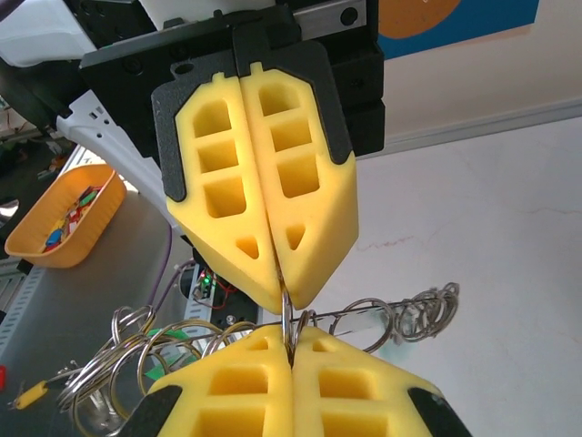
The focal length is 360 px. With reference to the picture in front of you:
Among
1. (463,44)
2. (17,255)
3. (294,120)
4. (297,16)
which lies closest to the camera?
(294,120)

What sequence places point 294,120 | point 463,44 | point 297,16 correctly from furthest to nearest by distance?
point 463,44
point 297,16
point 294,120

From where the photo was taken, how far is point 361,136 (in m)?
0.15

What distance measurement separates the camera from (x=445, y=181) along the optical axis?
58.8 cm

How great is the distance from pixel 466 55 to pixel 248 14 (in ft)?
2.14

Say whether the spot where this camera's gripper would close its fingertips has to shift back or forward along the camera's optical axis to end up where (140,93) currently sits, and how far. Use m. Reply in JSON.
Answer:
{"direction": "forward", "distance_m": 0.026}

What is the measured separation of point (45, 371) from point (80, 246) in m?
0.22

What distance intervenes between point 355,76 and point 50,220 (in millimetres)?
831

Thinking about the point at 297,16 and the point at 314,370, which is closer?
the point at 314,370

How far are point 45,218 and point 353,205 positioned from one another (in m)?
0.85

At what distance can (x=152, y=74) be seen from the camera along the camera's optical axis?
0.12 m

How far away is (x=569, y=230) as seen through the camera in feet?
1.57

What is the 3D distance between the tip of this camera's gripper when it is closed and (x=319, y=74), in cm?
7.4

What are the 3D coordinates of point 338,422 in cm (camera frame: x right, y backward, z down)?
(0.8, -5.9, 3.4)

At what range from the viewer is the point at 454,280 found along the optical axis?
0.48 m

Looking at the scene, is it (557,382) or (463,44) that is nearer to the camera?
(557,382)

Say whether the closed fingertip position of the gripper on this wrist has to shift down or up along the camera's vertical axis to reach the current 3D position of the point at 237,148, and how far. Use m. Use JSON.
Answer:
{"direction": "up", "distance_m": 0.052}

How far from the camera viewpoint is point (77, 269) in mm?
679

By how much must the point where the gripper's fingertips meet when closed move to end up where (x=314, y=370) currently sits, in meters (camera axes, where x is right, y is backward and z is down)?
(0.004, 0.024, -0.004)

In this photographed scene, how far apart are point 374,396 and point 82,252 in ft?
2.42

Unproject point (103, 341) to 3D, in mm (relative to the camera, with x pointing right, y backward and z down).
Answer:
(-294, -560, 195)

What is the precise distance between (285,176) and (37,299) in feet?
2.46

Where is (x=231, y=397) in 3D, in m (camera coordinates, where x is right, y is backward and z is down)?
(-0.010, -0.061, 0.031)

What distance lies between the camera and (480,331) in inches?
16.83

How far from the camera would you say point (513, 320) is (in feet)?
1.40

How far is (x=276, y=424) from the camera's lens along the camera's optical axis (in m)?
0.05
